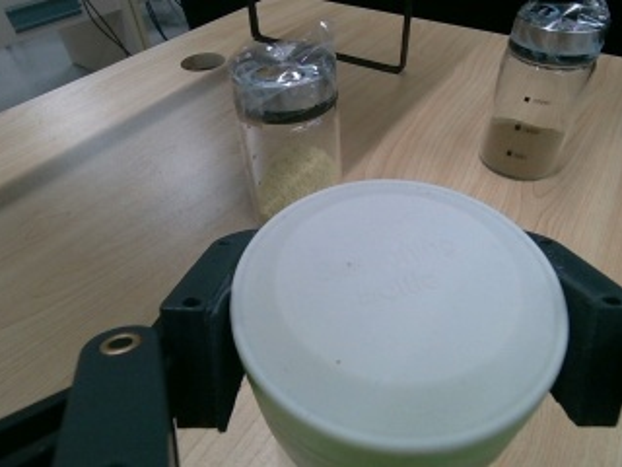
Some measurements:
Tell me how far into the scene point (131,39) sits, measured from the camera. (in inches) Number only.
64.2
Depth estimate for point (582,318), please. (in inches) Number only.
2.8
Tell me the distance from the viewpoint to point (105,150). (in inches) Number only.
16.7
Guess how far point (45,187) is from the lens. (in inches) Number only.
15.2
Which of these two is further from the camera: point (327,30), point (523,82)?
point (327,30)
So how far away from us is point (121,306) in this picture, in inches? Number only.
11.2
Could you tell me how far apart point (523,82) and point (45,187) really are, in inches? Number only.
16.2
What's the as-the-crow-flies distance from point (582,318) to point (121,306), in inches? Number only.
10.9
